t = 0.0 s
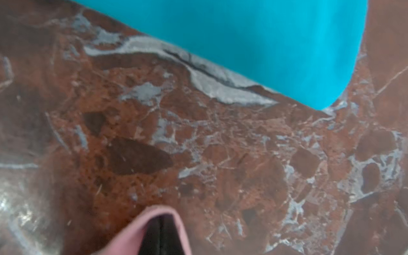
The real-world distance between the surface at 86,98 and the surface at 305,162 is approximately 4.5 inches.
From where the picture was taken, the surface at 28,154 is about 2.7 inches away.
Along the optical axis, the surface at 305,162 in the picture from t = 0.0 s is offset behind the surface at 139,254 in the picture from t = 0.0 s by 2.3 inches.
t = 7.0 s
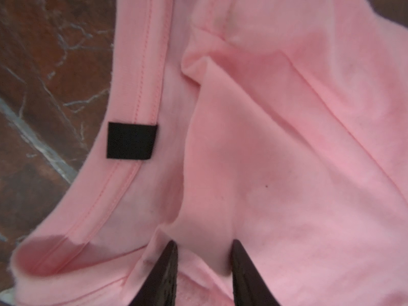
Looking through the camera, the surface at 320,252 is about 4.0 inches away.
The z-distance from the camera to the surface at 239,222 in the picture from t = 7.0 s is 3.6 inches.
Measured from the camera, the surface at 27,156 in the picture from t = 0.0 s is 2.7 inches away.
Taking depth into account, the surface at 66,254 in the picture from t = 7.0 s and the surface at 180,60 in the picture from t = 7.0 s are 4.1 inches apart.
